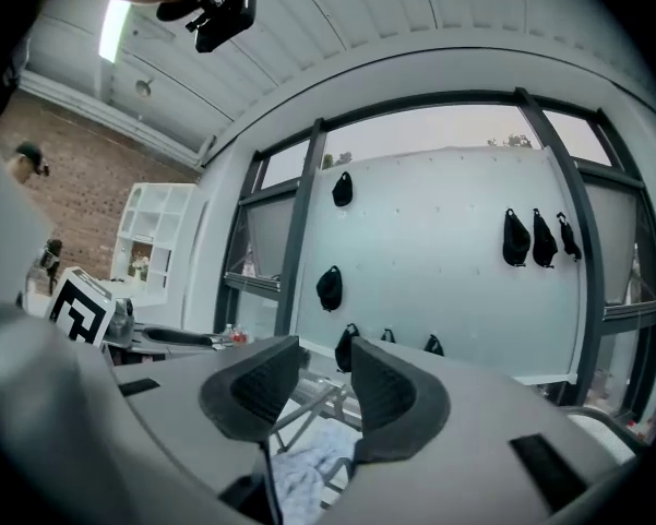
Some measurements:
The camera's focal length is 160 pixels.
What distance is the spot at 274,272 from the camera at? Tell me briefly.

1.307 m or so.

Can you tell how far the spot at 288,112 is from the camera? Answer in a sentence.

The camera is 1.156 m from the spot at 288,112.

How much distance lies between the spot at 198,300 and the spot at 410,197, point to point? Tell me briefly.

Around 1.860 m, point to point.

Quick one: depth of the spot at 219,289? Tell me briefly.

Close to 1.451 m.

